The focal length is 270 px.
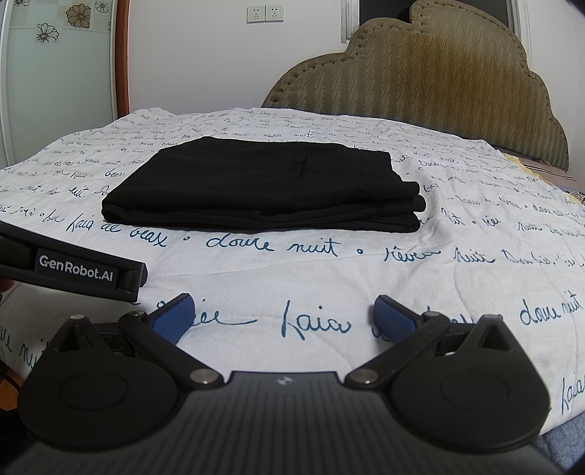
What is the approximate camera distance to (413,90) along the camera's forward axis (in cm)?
108.3

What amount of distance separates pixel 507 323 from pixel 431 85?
4.518 ft

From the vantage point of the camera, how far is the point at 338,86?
43.61 inches

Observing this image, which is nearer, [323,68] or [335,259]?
[335,259]

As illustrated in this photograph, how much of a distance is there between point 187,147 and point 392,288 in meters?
0.25

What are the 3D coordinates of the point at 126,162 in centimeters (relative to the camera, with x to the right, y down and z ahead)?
(-23.7, -10.6, 34.9)

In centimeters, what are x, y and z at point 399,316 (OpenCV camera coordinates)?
(4.4, 3.2, 9.3)

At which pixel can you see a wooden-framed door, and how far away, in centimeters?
(122, 54), 103.2 centimeters

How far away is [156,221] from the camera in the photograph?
17.8cm

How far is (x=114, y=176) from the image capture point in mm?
279

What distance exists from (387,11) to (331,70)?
1.738ft

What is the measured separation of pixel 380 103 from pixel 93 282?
1334mm

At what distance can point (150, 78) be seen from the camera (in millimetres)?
1136

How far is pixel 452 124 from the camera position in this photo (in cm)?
115.1

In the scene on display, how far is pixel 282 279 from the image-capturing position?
14.1 centimetres

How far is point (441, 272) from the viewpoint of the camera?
14.2 cm

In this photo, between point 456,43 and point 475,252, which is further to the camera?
point 456,43

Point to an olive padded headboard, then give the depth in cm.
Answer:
[438, 84], 105.3 cm

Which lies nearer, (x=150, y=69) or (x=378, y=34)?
(x=378, y=34)
